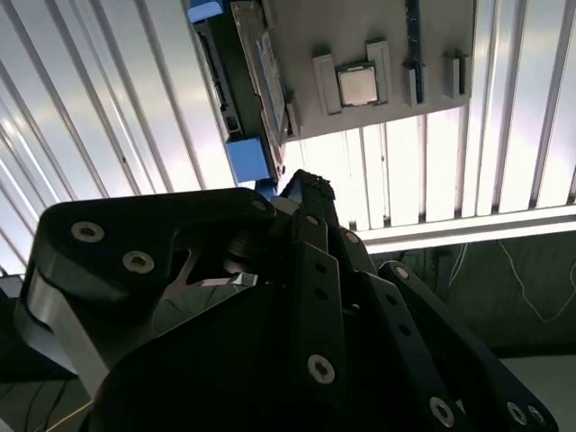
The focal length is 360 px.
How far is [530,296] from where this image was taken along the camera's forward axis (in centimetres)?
154.3

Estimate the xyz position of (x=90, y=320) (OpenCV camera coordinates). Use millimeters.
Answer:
(-38, 20, 68)

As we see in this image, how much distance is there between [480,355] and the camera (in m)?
0.09

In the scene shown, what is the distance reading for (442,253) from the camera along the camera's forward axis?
144.1 centimetres

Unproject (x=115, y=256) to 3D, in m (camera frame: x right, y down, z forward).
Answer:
(-0.034, 0.008, 0.072)

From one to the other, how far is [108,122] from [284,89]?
0.627 ft

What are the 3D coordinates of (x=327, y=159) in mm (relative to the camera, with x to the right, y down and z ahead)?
(43, -58, 381)

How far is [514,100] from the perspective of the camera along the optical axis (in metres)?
0.34

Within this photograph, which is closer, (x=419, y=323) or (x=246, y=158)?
(x=419, y=323)

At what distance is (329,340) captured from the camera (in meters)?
0.07

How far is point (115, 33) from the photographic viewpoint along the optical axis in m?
0.33

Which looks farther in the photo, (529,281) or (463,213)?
(529,281)

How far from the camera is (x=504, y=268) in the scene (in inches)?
57.92

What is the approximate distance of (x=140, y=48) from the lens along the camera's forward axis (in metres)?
0.33

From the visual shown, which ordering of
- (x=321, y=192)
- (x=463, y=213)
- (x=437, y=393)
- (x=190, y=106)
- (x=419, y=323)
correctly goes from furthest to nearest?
(x=463, y=213) > (x=190, y=106) > (x=321, y=192) > (x=419, y=323) > (x=437, y=393)

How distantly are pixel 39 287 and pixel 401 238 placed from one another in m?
0.40

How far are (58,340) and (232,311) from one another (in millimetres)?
36

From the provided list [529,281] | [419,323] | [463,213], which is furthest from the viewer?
[529,281]

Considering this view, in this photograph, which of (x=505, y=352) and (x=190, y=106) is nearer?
(x=190, y=106)

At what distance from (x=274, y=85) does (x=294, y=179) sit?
0.443ft

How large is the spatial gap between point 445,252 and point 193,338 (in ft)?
5.02

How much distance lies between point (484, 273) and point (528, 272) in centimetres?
17.8

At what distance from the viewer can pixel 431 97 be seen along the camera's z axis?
331 millimetres
